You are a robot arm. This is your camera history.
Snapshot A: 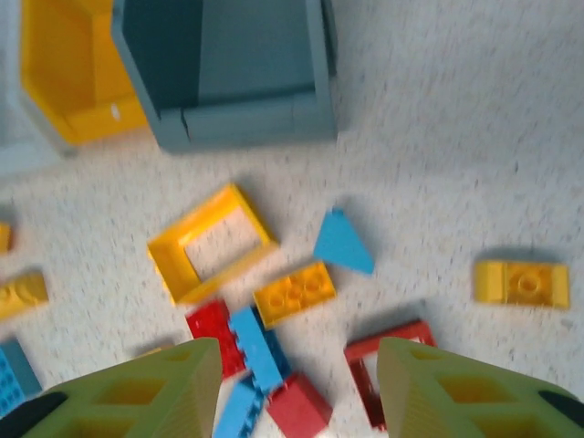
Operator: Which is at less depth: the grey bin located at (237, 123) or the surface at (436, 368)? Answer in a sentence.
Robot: When the grey bin located at (237, 123) and the surface at (436, 368) are compared by distance to the camera, the closer is the surface at (436, 368).
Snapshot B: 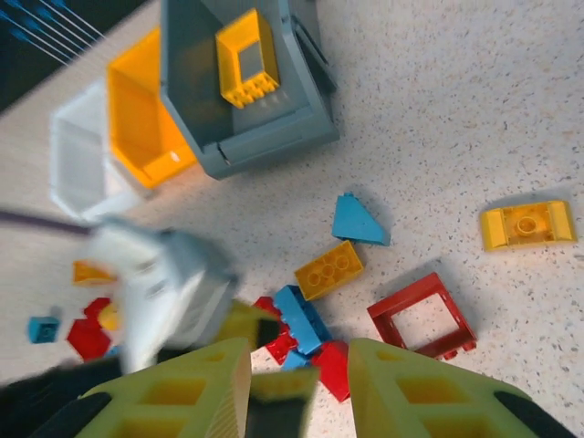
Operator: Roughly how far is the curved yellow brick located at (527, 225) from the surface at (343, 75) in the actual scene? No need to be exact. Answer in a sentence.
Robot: The Euclidean distance from the curved yellow brick located at (527, 225) to the surface at (343, 75) measures 245 mm.
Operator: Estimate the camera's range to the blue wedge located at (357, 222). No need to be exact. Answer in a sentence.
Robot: The z-distance from the camera to the blue wedge located at (357, 222) is 322 mm.
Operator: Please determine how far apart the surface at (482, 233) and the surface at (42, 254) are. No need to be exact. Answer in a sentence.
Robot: In the real scene, the surface at (482, 233) and the surface at (42, 254) are separated by 660 mm, point to point.
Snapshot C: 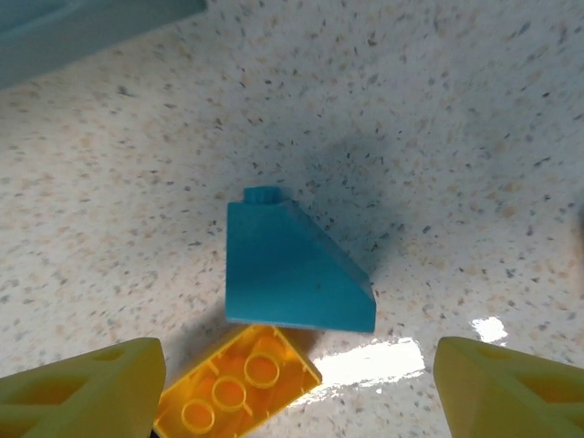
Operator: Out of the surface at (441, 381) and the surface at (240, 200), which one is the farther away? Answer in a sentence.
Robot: Out of the surface at (441, 381) and the surface at (240, 200), the one further from the camera is the surface at (240, 200).
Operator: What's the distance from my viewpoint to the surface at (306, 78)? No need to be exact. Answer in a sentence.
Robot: The z-distance from the camera to the surface at (306, 78) is 134 mm.
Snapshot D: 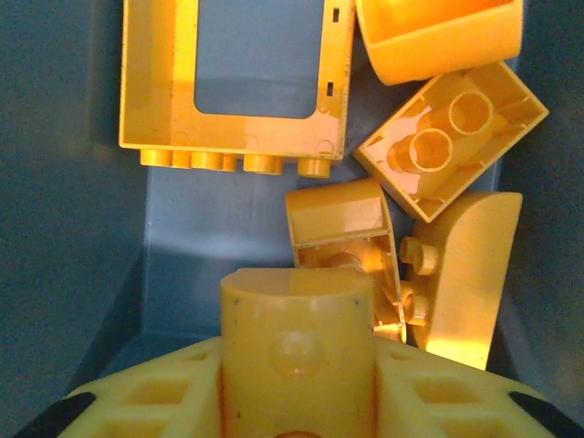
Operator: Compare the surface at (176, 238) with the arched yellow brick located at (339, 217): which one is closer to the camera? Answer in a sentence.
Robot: Between the surface at (176, 238) and the arched yellow brick located at (339, 217), the one closer to the camera is the arched yellow brick located at (339, 217).
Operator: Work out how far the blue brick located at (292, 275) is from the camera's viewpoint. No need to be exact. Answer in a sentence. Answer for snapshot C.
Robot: The distance between the lens and the blue brick located at (292, 275) is 110 mm.
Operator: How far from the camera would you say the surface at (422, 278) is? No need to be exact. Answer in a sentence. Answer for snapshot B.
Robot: The surface at (422, 278) lies at roughly 287 mm from the camera.
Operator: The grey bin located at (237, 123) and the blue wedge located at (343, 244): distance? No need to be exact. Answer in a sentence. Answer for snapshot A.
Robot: The distance separating the grey bin located at (237, 123) and the blue wedge located at (343, 244) is roughly 128 mm.
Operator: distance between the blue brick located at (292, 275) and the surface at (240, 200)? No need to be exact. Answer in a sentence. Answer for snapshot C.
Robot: The blue brick located at (292, 275) and the surface at (240, 200) are 46 mm apart.
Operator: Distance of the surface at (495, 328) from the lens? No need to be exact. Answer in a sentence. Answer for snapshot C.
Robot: The surface at (495, 328) lies at roughly 135 mm from the camera.
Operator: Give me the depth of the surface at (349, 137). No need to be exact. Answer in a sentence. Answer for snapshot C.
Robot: Seen from the camera, the surface at (349, 137) lies at a depth of 134 mm.
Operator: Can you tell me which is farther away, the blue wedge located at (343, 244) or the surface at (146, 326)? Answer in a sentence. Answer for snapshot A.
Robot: Of the blue wedge located at (343, 244) and the surface at (146, 326), the camera is farther from the surface at (146, 326).
